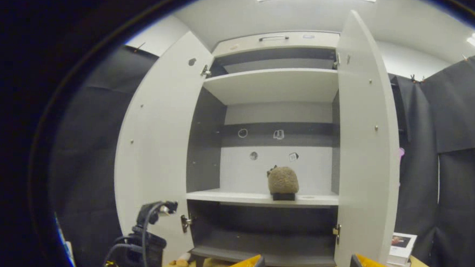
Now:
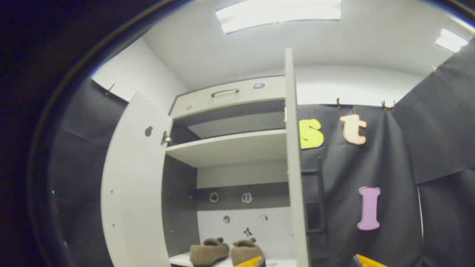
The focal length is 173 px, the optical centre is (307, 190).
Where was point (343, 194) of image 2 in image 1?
hidden
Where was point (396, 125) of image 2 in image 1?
[423, 97]
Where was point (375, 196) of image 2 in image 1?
[399, 156]
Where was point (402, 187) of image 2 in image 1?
[425, 153]
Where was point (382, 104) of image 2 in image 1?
[412, 77]
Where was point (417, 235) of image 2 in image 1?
[433, 203]
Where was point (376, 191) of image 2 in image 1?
[401, 151]
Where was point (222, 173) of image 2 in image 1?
[255, 111]
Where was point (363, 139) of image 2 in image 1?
hidden
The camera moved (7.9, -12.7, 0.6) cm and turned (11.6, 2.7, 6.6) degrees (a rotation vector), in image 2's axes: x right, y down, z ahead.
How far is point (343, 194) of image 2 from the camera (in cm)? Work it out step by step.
Same point in image 1: hidden, so can't triangulate
Depth ≈ 93.1 cm
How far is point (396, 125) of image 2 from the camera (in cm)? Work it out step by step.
Same point in image 1: (423, 97)
Lens distortion: too large to triangulate
Depth ≈ 94.9 cm
